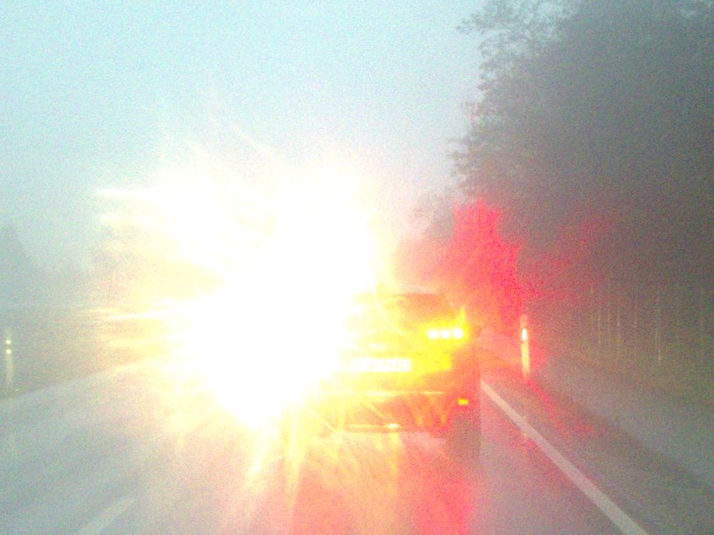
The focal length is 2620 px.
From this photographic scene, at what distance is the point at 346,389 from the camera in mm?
21727

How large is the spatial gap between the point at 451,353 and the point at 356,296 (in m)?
0.92

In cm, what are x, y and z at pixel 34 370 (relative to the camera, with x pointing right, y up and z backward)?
(-538, -171, -4386)

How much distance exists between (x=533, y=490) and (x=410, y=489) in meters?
1.02

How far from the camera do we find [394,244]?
21.8 m

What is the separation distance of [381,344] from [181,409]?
1.74 metres

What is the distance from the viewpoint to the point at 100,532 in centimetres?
1590

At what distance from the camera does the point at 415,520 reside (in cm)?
2193

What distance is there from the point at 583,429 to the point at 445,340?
1.36 metres

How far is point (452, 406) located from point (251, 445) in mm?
1700

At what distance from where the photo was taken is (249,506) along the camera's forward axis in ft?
71.0

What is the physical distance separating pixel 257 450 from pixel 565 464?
2.56 m

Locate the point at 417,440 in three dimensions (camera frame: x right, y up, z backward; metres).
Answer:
(0.51, -1.44, -21.98)

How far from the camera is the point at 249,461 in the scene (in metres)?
21.6

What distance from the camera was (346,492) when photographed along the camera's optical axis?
21678 mm

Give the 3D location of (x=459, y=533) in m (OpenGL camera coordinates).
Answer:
(0.85, -2.19, -21.70)

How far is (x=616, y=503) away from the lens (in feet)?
63.4

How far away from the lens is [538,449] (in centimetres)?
2183
